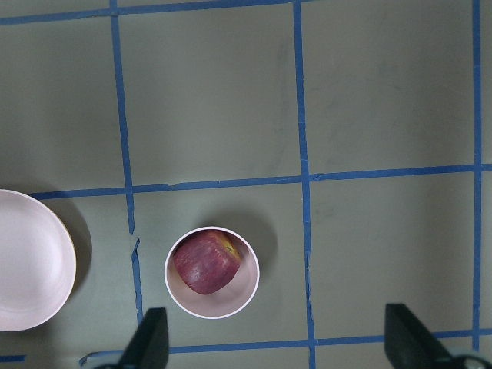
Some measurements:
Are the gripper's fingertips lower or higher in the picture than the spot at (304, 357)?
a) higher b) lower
a
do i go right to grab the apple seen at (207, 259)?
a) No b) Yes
a
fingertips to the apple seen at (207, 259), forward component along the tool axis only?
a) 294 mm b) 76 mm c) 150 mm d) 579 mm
a
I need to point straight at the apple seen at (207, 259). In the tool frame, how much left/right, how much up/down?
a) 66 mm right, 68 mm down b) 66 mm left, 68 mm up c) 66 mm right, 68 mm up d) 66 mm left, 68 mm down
d
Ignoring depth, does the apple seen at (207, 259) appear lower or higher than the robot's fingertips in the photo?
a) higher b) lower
a
